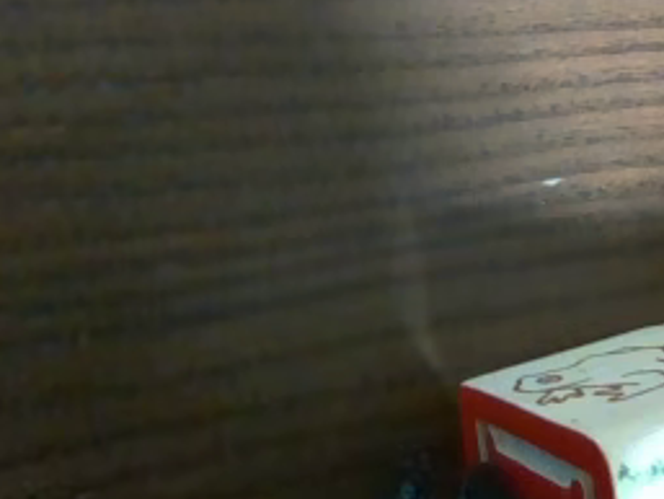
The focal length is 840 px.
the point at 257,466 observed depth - 9.3 cm
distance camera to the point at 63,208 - 8.5 cm
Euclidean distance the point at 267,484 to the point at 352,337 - 1.8 cm
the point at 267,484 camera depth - 9.4 cm
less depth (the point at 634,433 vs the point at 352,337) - The point at 634,433
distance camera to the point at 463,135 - 9.9 cm
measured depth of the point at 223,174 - 9.0 cm
